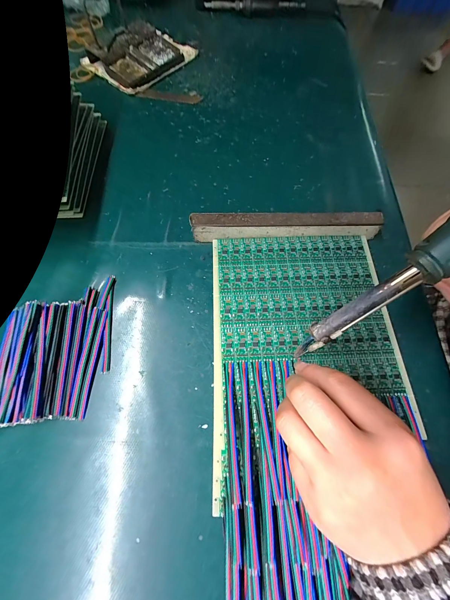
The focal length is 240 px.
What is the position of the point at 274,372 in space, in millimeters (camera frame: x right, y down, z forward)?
(43, 63, 211)

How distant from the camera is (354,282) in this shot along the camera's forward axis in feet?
0.800

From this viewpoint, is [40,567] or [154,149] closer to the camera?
[40,567]

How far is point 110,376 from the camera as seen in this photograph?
0.216 metres

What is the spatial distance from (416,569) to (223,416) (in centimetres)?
12.8

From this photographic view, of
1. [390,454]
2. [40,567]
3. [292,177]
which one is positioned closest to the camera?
[390,454]

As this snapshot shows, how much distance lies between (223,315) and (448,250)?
168 millimetres

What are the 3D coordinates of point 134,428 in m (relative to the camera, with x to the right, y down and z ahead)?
(-0.076, 0.107, 0.202)

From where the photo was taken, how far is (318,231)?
10.11 inches

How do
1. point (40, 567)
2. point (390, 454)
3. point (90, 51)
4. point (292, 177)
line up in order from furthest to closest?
point (90, 51), point (292, 177), point (40, 567), point (390, 454)

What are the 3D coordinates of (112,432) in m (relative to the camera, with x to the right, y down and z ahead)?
(-0.094, 0.111, 0.202)

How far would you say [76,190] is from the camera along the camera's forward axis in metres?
0.276

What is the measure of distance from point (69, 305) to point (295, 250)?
0.230 meters

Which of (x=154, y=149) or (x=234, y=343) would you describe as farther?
(x=154, y=149)

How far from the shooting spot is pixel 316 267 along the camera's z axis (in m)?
0.249

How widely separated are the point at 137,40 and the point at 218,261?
419 mm

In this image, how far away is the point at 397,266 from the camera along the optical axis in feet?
0.853

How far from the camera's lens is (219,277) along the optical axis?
0.244 metres

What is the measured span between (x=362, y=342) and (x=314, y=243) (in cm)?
11.1

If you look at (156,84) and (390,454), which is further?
(156,84)

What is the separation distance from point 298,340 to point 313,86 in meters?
0.406

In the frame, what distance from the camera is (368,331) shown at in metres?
0.224

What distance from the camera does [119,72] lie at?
0.368 m
